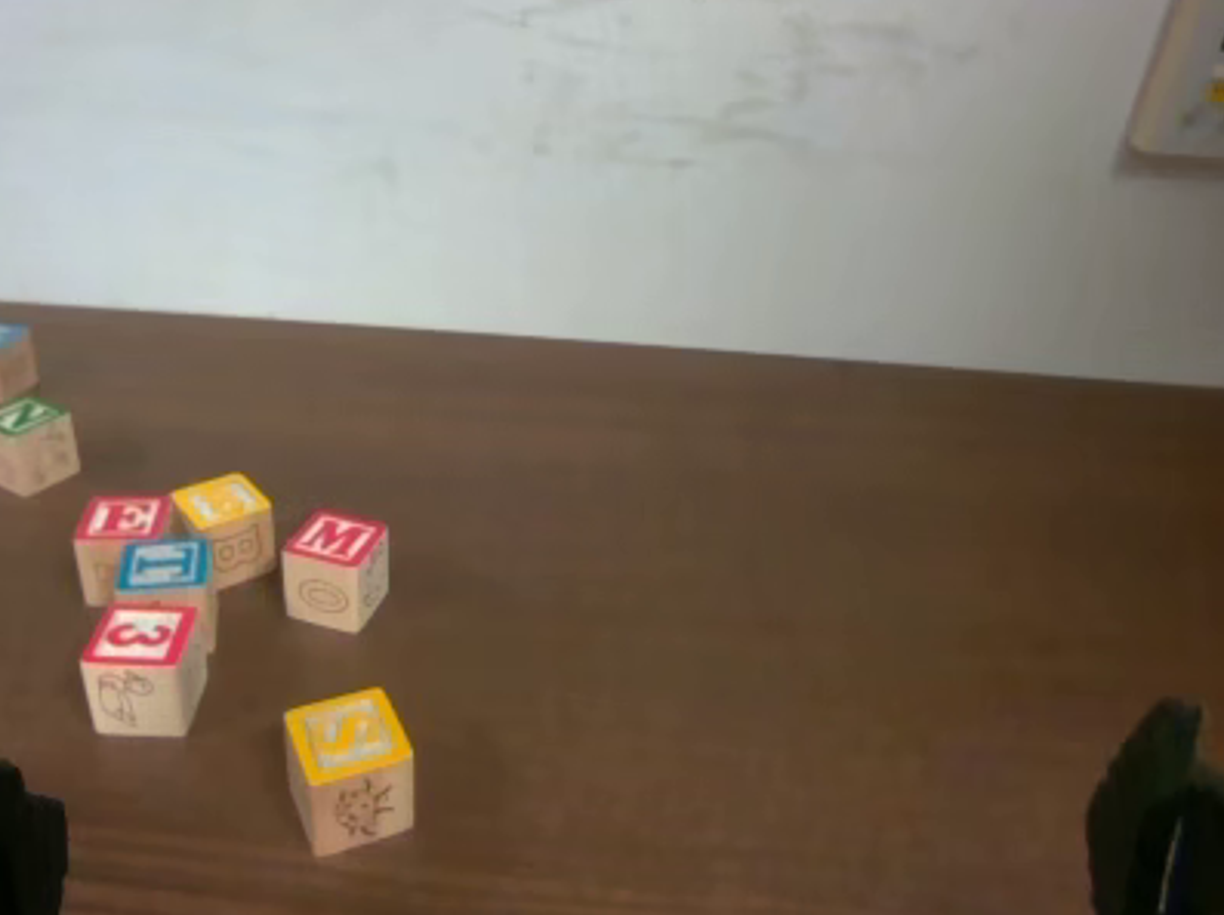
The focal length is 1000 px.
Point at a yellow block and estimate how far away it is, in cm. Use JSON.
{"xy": [343, 731], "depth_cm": 29.0}
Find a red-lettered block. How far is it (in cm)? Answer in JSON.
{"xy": [124, 519], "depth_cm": 37.8}
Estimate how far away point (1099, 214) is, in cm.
58.5
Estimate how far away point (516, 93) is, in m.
0.563
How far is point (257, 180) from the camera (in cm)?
59.0
